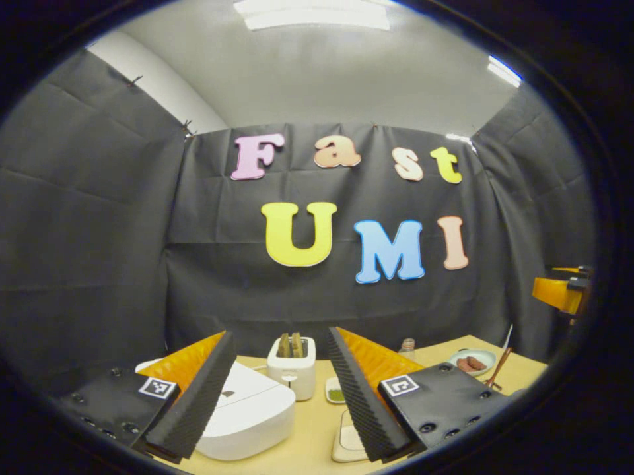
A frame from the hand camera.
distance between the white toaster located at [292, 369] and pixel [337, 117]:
3.166 meters
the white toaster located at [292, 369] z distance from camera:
0.410 meters
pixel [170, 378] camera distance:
0.062 meters
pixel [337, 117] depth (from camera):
2.552 meters
